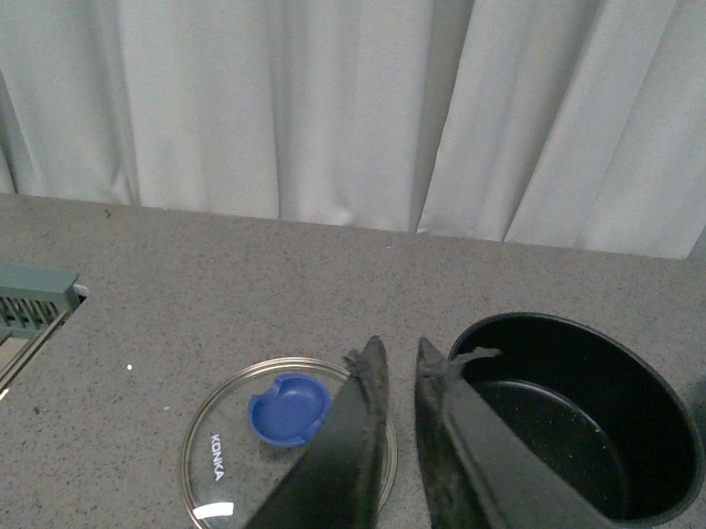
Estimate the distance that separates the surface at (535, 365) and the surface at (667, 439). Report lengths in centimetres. 11.0 cm
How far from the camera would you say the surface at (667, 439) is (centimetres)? 31.2 cm
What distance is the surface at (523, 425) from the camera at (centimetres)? 38.1 cm
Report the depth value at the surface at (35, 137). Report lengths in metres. 0.579 m
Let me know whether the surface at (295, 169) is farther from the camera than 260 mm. yes
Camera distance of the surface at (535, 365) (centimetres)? 39.7 cm
